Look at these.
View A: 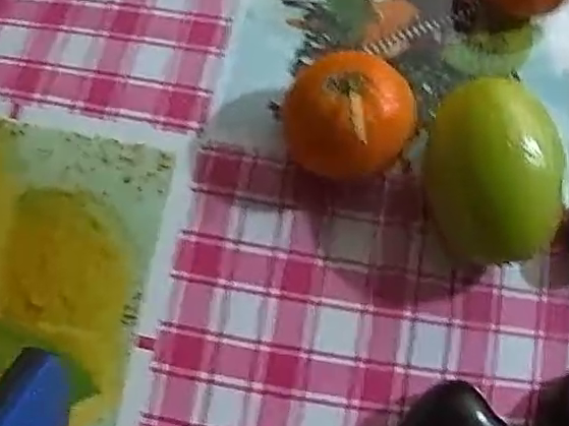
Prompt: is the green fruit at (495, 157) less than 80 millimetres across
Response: Yes

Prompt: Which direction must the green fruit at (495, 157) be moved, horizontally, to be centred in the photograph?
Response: Left

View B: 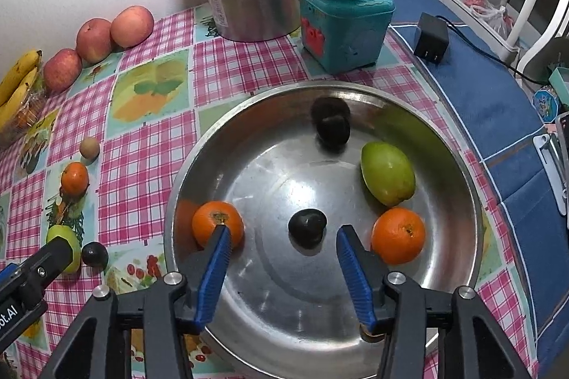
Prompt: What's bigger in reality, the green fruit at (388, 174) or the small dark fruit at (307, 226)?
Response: The green fruit

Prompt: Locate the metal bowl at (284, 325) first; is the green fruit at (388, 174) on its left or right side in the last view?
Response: Right

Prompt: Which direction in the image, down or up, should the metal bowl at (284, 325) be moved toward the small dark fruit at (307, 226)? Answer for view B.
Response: Up

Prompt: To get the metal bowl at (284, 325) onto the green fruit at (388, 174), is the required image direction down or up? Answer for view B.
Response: Up

